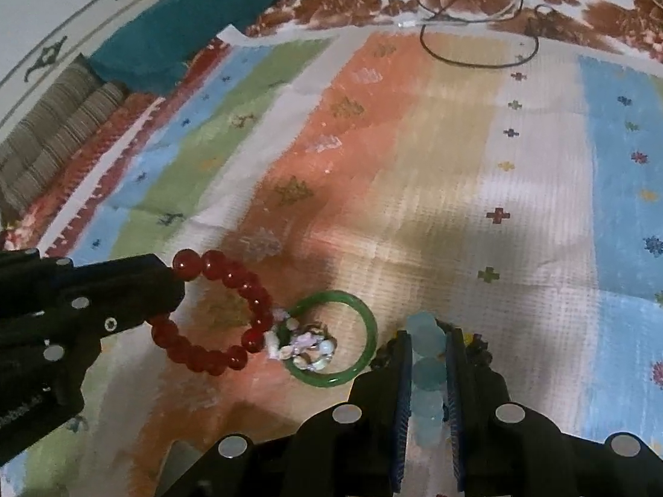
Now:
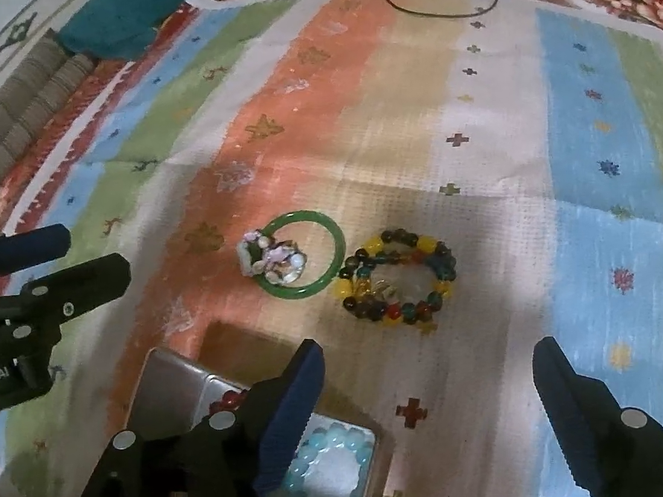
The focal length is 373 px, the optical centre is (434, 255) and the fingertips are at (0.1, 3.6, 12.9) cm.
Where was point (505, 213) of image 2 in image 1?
[546, 304]
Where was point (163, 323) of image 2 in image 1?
[187, 397]
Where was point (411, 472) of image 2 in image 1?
out of view
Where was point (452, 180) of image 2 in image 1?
[490, 264]
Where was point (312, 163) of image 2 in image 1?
[343, 237]
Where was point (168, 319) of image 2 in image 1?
[193, 394]
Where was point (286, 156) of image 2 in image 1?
[316, 227]
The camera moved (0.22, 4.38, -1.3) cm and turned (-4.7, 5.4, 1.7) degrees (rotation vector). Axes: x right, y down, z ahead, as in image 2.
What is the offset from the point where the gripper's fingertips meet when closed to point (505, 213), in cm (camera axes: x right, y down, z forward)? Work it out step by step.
Match in image 1: (546, 304)
Lens distortion: small
Corrected for the turn = (546, 304) rotated by (4.7, -5.4, -1.7) degrees = (509, 270)
Parallax in y = 270 - 213 = 57 px
Pixels from centre = 270 - 255 = 15 px
Depth = (focal length * move down - pixels from centre * move ahead) / parallax = (373 * 4.38 - 15 * (-1.3)) / 57 = (1633.74 - (-19.5)) / 57 = 1653.24 / 57 = 29.0 cm
Right of the camera ≈ 5.6 cm
Down from the camera ≈ -3.4 cm
Offset = (right, down, depth) - fingertips = (5.6, -3.4, 29.0) - (0.1, 3.6, 12.9) = (5.5, -7.0, 16.1) cm
Would closing now pinch that exact spot? no
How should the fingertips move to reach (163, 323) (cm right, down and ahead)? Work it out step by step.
Match in image 1: (187, 397)
Lens distortion: too large to triangulate
Depth by eye ≈ 22.4 cm
Right of the camera ≈ -20.6 cm
Down from the camera ≈ 5.2 cm
Offset = (right, down, depth) - fingertips = (-20.6, 5.2, 22.4) - (0.1, 3.6, 12.9) = (-20.7, 1.6, 9.5) cm
Would closing now pinch that exact spot? no
